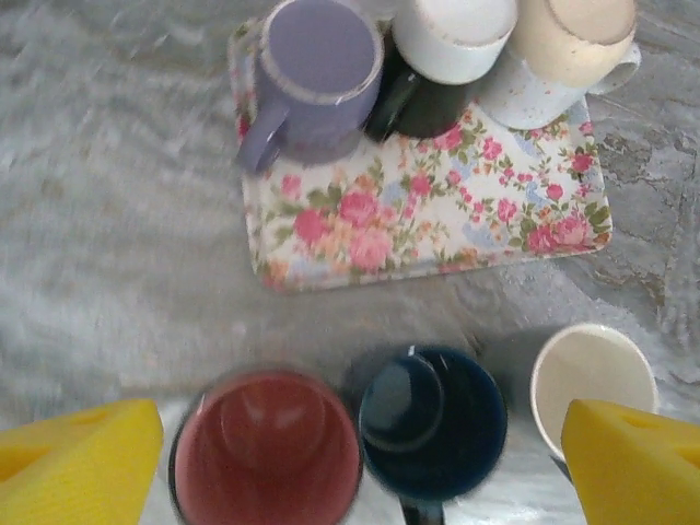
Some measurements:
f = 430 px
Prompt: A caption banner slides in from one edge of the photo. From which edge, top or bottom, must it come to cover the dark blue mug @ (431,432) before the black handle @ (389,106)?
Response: bottom

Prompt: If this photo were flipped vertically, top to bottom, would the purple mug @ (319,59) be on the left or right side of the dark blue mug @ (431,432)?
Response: left

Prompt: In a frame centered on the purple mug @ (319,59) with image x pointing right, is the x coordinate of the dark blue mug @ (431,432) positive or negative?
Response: positive

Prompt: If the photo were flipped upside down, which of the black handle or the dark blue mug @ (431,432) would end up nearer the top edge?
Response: the dark blue mug

